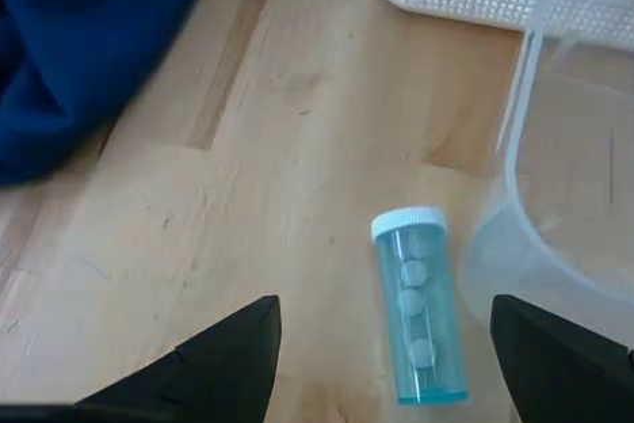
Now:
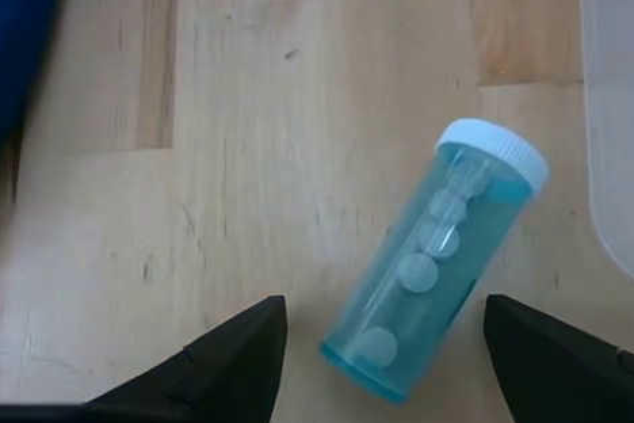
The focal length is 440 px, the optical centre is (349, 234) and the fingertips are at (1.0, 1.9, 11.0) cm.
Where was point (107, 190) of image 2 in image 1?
[159, 166]
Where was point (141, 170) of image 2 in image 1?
[185, 159]
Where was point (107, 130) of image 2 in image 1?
[172, 130]
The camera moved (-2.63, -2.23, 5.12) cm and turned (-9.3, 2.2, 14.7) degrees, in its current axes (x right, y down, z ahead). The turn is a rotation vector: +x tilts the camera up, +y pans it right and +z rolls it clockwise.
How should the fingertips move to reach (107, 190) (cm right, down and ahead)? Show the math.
Match in image 1: (159, 166)
Lens distortion: small
Without the rotation = (159, 166) rotated by (9.3, -2.2, -14.7) degrees = (112, 145)
Shift in y = 145 - 190 = -45 px
Pixels from centre = 145 - 234 = -89 px
Depth = (focal length * move down - pixels from centre * move ahead) / shift = (440 * (-2.23) - (-89) * 5.12) / (-45) = (-981.2 - (-455.68)) / (-45) = -525.52 / (-45) = 11.7 cm
Right of the camera = (x - centre x) * depth / focal length = (107 - 349) * 11.7 / 440 = -6.4 cm
Down from the camera = (y - centre y) * depth / focal length = (190 - 234) * 11.7 / 440 = -1.2 cm
Offset = (right, down, depth) - fingertips = (-6.4, -1.2, 11.7) - (1.0, 1.9, 11.0) = (-7.4, -3.1, 0.7) cm
Between the fingers? no
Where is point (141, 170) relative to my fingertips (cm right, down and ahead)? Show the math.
Match in image 1: (185, 159)
Lens distortion: small
Without the rotation = (185, 159) rotated by (9.3, -2.2, -14.7) degrees = (136, 131)
Shift in y = 131 - 170 = -39 px
Pixels from centre = 131 - 234 = -103 px
Depth = (focal length * move down - pixels from centre * move ahead) / shift = (440 * (-2.23) - (-103) * 5.12) / (-39) = (-981.2 - (-527.36)) / (-39) = -453.84 / (-39) = 11.6 cm
Right of the camera = (x - centre x) * depth / focal length = (141 - 349) * 11.6 / 440 = -5.5 cm
Down from the camera = (y - centre y) * depth / focal length = (170 - 234) * 11.6 / 440 = -1.7 cm
Offset = (right, down, depth) - fingertips = (-5.5, -1.7, 11.6) - (1.0, 1.9, 11.0) = (-6.5, -3.6, 0.6) cm
Between the fingers? no
